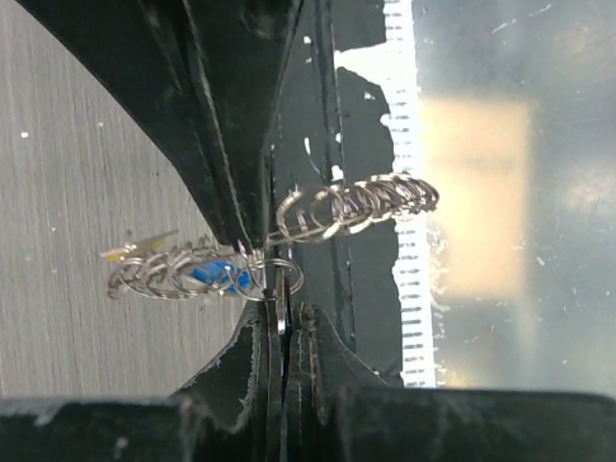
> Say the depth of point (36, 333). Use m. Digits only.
0.403
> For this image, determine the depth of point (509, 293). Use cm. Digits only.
43.6
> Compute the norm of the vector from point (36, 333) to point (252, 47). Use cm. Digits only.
40.0
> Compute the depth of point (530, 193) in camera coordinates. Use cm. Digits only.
43.8
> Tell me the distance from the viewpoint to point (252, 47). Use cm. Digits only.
8.6
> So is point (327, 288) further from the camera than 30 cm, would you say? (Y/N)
Y.
